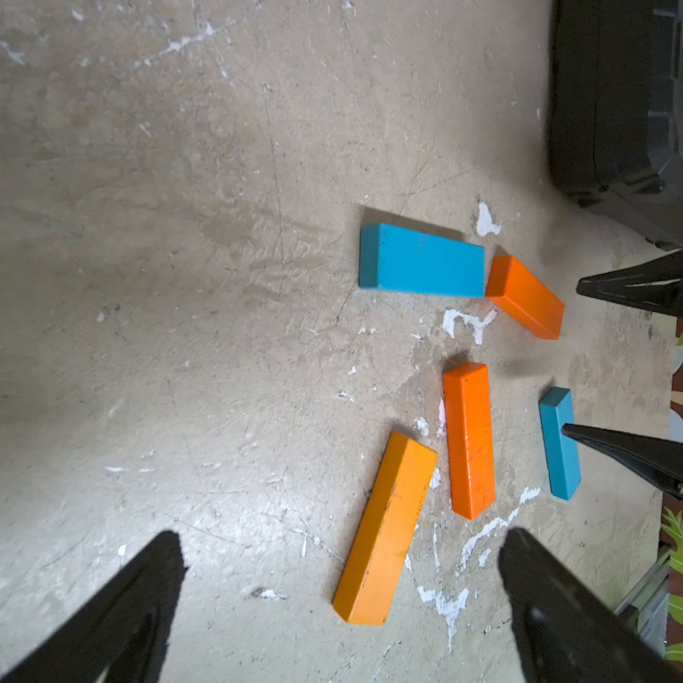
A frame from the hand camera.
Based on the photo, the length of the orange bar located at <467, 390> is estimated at 9 cm.
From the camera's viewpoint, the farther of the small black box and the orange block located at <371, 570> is the small black box.
